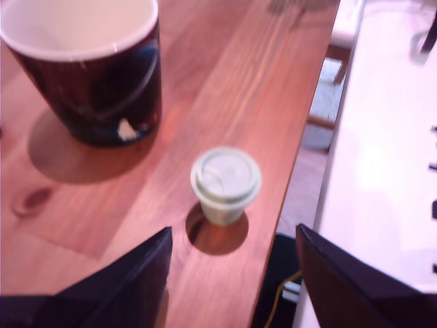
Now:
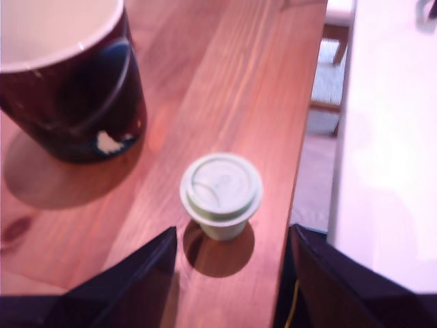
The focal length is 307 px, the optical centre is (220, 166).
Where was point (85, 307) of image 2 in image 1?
on the gripper
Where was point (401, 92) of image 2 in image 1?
[388, 114]
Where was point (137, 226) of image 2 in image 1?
[146, 206]
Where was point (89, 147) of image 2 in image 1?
[110, 132]
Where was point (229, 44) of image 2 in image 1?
[241, 55]
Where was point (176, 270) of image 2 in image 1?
[177, 247]
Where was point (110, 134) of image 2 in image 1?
[131, 123]
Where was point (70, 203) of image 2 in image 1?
[88, 181]
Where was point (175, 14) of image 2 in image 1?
[193, 22]
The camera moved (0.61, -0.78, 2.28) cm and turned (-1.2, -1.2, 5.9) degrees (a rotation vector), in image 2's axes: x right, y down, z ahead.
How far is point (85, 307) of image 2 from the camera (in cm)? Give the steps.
Match in image 1: it moves with the camera, so can't triangulate
Estimated depth ~ 6.3 cm
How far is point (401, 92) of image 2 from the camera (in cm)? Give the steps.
Match in image 1: (388, 114)
Lens distortion: small
Corrected for the turn = (388, 114) rotated by (1.2, 1.2, -5.9) degrees = (391, 89)
Parallax in x = 391 - 401 = -10 px
Pixels from centre = 391 - 220 = 171 px
Depth = (focal length * move right - pixels from centre * move ahead) / parallax = (307 * 0.61 - 171 * 2.28) / (-10) = (187.27 - 389.88) / (-10) = -202.61 / (-10) = 20.3 cm
